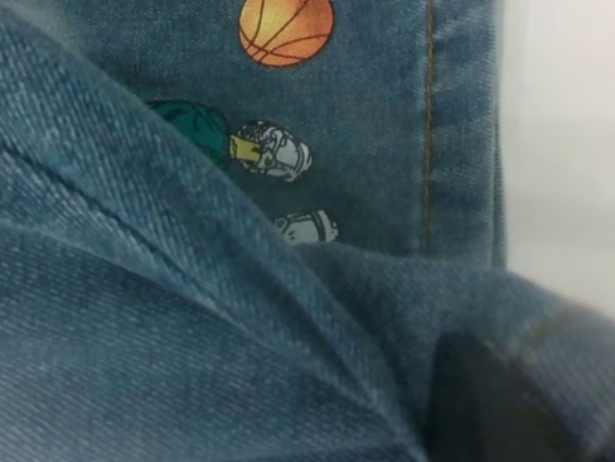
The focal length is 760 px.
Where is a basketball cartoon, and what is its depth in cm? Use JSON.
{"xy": [285, 22], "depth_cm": 25.3}
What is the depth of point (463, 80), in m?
0.236
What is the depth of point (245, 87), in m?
0.253
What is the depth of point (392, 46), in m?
0.243
